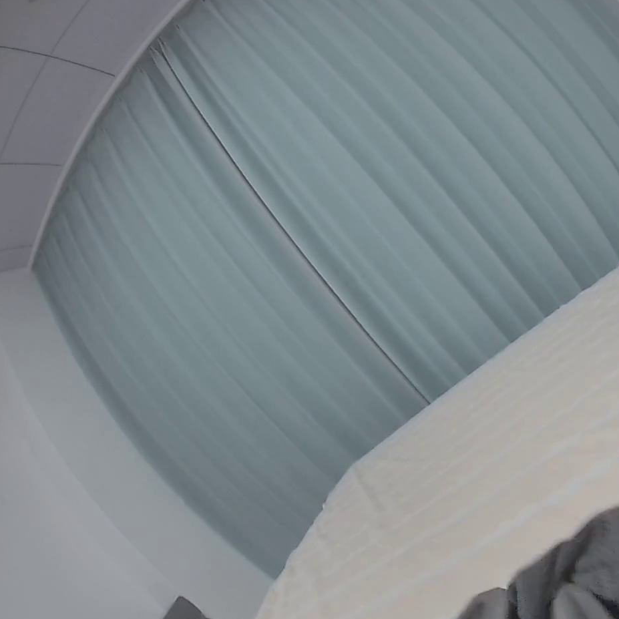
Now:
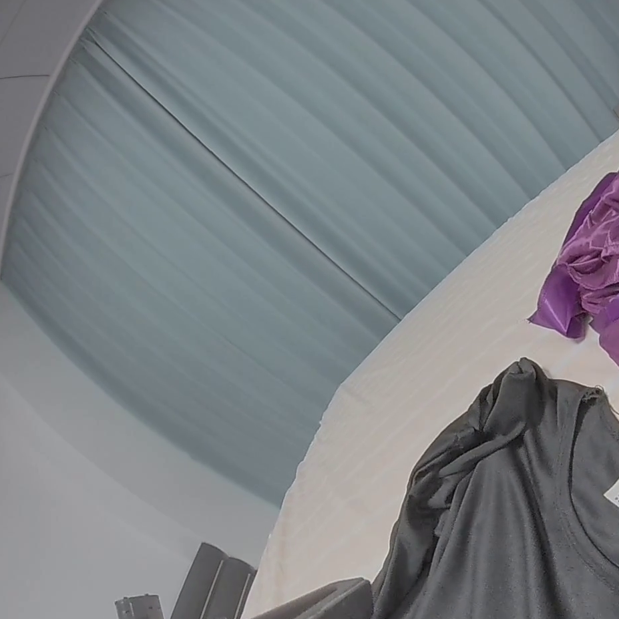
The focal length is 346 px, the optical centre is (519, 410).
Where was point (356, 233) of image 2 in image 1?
[395, 303]
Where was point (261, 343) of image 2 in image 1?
[277, 402]
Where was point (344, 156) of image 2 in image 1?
[393, 221]
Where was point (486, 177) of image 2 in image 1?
[538, 260]
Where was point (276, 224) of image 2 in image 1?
[312, 280]
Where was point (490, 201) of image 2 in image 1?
[539, 286]
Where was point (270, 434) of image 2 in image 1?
[272, 498]
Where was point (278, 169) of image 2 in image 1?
[323, 223]
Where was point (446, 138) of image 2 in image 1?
[500, 215]
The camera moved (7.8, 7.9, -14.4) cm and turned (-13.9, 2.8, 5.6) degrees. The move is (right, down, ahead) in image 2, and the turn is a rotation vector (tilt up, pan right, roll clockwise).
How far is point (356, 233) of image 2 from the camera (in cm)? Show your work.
Match in image 1: (395, 303)
Lens distortion: too large to triangulate
Depth by eye ≈ 128.5 cm
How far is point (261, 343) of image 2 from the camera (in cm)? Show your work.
Match in image 1: (277, 402)
Lens distortion: too large to triangulate
Depth by eye ≈ 146.2 cm
